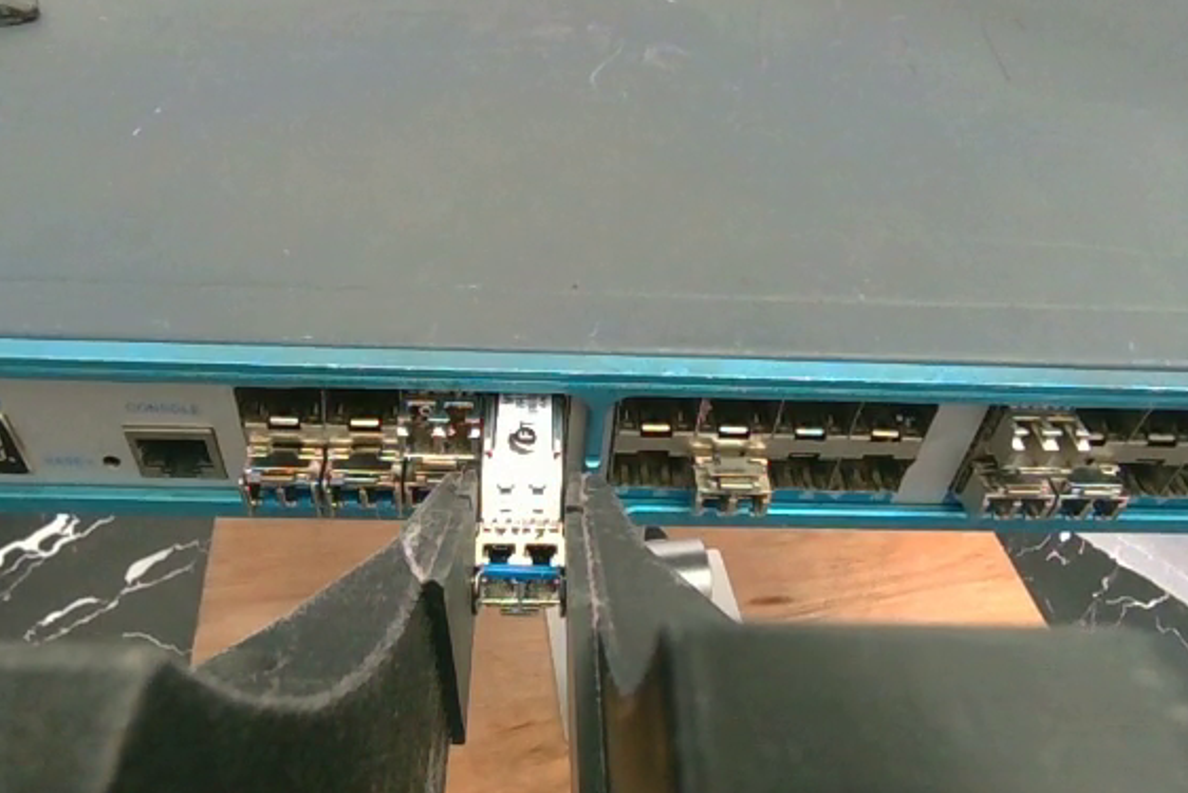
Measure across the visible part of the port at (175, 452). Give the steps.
Physical span: about 1.6 cm
Endpoints: (132, 452), (218, 452)
Apparent span = 218 - 132 = 86 px
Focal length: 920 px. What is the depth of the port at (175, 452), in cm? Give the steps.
Depth = focal length * physical span / apparent span = 920 * 1.6 / 86 = 17.1 cm
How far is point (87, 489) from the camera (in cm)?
17.2
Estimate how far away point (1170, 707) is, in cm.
3.2
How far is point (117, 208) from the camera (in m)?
0.18
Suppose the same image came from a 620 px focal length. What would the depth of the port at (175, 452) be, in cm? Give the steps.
Depth = focal length * physical span / apparent span = 620 * 1.6 / 86 = 11.5 cm
